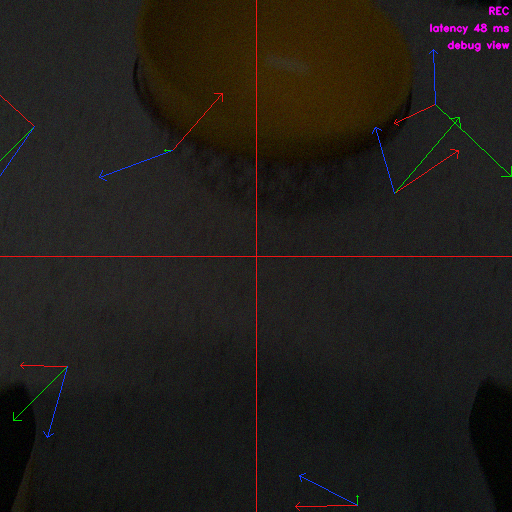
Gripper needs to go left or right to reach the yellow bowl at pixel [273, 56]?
right
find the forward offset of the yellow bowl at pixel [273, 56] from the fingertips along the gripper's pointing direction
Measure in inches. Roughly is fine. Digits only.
7
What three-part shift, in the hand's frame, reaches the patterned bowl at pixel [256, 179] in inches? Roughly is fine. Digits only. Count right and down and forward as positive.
[0, -1, 4]
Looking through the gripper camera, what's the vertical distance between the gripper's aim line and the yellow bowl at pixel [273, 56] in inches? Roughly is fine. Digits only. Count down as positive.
-2
